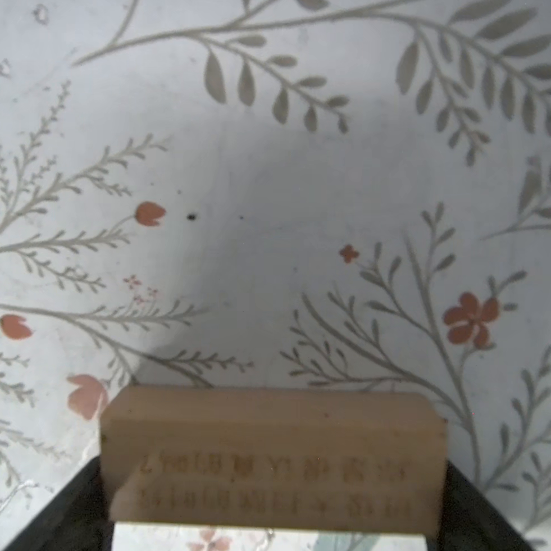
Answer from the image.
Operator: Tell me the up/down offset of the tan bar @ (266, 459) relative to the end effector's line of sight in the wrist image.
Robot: 1.6cm up
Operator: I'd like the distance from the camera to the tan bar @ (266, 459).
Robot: approx. 8.1cm
